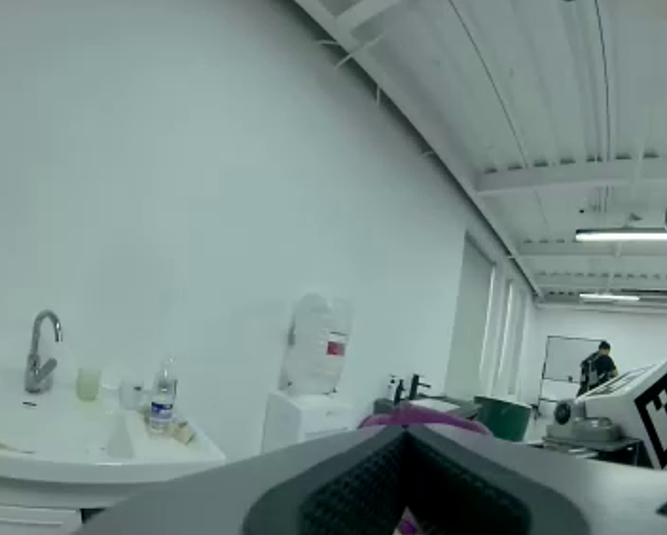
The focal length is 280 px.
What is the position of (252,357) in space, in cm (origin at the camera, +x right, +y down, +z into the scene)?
(-37.6, 40.3, 128.8)

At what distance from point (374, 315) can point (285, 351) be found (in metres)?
0.67

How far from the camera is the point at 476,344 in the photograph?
127.35 inches

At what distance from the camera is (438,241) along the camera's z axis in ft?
7.99

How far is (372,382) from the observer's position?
1793 millimetres

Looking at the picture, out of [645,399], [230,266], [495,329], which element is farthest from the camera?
[495,329]

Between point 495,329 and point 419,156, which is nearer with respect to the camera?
point 419,156

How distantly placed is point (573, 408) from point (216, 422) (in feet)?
4.37

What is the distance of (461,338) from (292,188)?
2.51 metres

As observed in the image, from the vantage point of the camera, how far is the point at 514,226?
10.916 feet

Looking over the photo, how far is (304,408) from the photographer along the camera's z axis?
1134 millimetres

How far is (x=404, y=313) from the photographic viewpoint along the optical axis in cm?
206.4

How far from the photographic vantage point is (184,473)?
23.23 inches

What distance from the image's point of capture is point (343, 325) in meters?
1.33

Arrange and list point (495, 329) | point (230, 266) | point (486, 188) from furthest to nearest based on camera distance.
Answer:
point (495, 329) → point (486, 188) → point (230, 266)

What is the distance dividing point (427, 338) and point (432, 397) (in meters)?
0.49

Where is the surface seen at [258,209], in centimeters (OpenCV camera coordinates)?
(-34.9, -26.6, 134.3)

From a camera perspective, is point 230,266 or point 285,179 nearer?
point 230,266

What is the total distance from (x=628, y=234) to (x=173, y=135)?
3.69 metres

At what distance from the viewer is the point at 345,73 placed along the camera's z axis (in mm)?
1697

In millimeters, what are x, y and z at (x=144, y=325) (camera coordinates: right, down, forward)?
(-709, 202, 1012)

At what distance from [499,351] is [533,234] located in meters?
1.80

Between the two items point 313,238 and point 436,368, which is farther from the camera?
point 436,368
